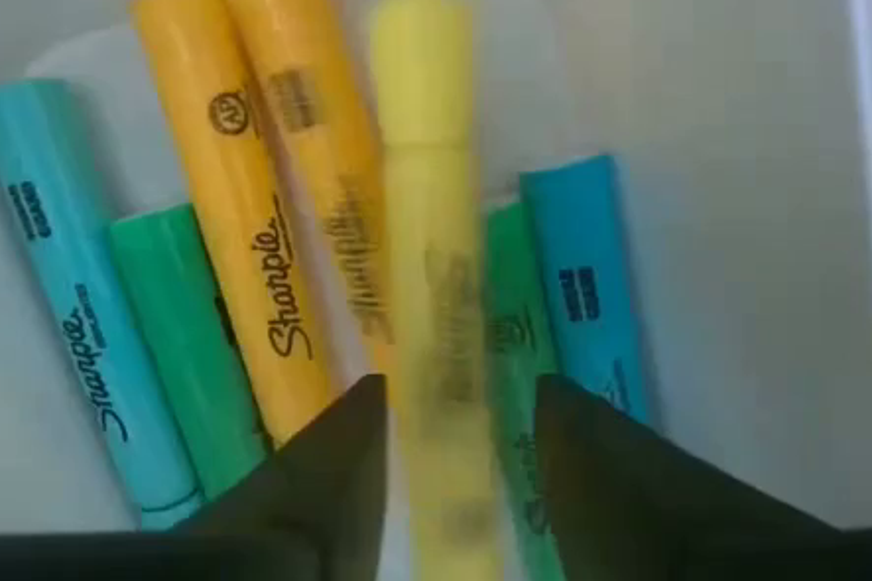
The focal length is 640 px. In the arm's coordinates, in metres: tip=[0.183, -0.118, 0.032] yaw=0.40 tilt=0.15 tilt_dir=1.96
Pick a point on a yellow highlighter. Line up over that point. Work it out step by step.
Yellow highlighter: at (430, 170)
Spot straight below the gripper: (464, 396)
Gap right in the picture ≈ -0.006 m
Gap up in the picture ≈ 0.039 m
Picture right, in the arm's axes = (cos(yaw), sin(yaw)) = (cos(0.40), sin(0.40)) = (0.921, 0.389)
Picture up, in the arm's axes = (-sin(yaw), cos(yaw)) = (-0.389, 0.921)
Move = gap right · picture right + gap up · picture up = -0.006 · (0.921, 0.389) + 0.039 · (-0.389, 0.921) = (-0.021, 0.034) m
Target = tip + move = (0.183, -0.118) + (-0.021, 0.034) = (0.162, -0.084) m
Distance to move = √((-0.021)² + 0.034²) = 0.040 m
Lined up before moving (within 0.02 m)? 0.040 ≥ 0.02, so no
